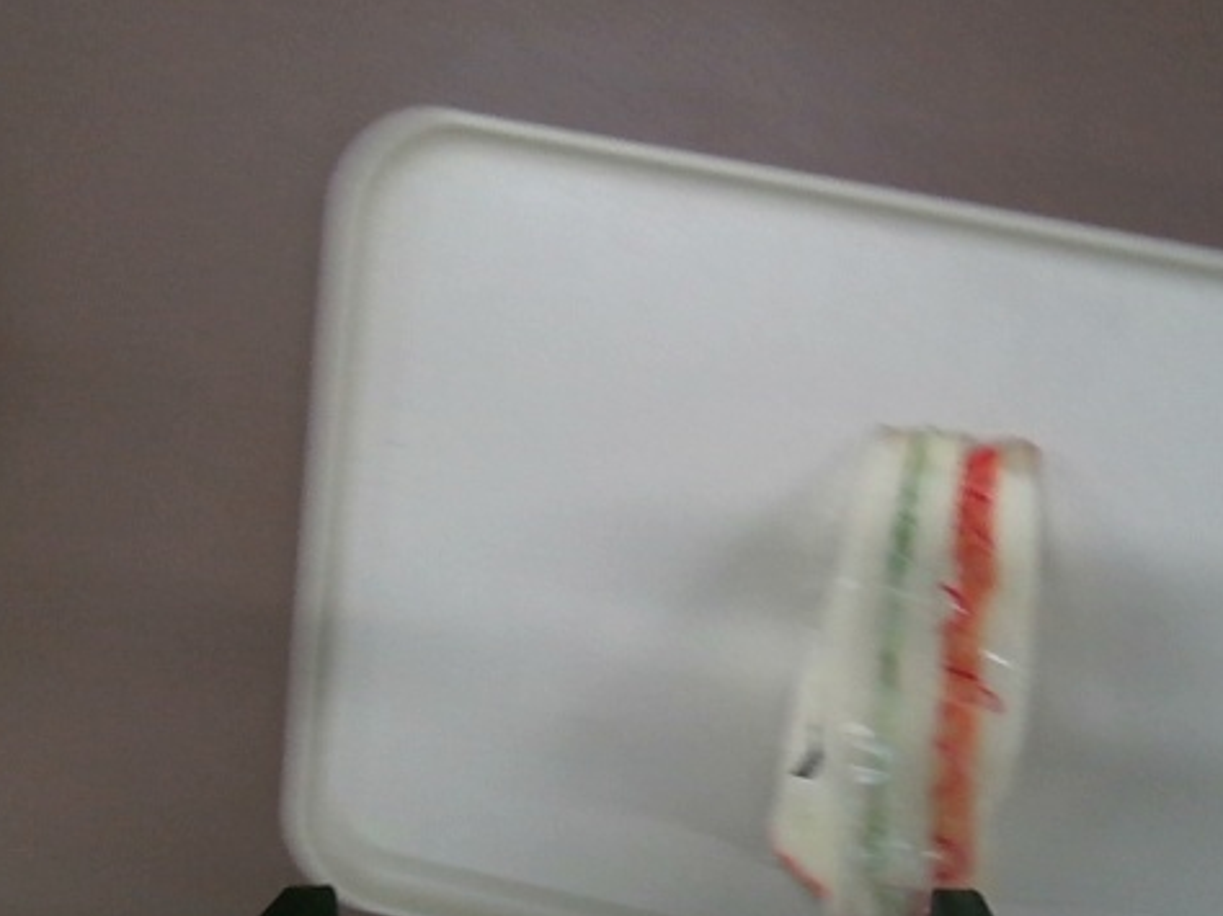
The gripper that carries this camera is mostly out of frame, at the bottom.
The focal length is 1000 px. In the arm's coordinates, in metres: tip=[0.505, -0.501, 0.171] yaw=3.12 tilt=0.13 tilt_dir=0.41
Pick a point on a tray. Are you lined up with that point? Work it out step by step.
Tray: at (527, 465)
Where the gripper would land: (737, 631)
Gap right in the image: about -0.067 m
Gap up in the image: about 0.054 m
Image right, in the arm's axes = (cos(yaw), sin(yaw)) = (cos(3.12), sin(3.12)) = (-1.000, 0.022)
Image up, in the arm's axes = (-sin(yaw), cos(yaw)) = (-0.022, -1.000)
Move = gap right * image right + gap up * image up = -0.067 * (-1.000, 0.022) + 0.054 * (-0.022, -1.000) = (0.066, -0.055) m
New position = tip + move = (0.505, -0.501) + (0.066, -0.055) = (0.571, -0.556) m
Length of the move = sqrt(0.066^2 + (-0.055)^2) = 0.086 m
Lined up (within 0.02 m)? 0.086 >= 0.02, so no
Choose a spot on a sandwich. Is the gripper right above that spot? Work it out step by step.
Sandwich: at (917, 682)
Where the gripper would land: (737, 631)
Gap right in the image: about 0.055 m
Gap up in the image: about -0.005 m
Image right, in the arm's axes = (cos(yaw), sin(yaw)) = (cos(3.12), sin(3.12)) = (-1.000, 0.022)
Image up, in the arm's axes = (-sin(yaw), cos(yaw)) = (-0.022, -1.000)
Move = gap right * image right + gap up * image up = 0.055 * (-1.000, 0.022) + (-0.005) * (-0.022, -1.000) = (-0.055, 0.006) m
New position = tip + move = (0.505, -0.501) + (-0.055, 0.006) = (0.450, -0.495) m
Length of the move = sqrt((-0.055)^2 + 0.006^2) = 0.055 m
Lined up (within 0.02 m)? 0.055 >= 0.02, so no
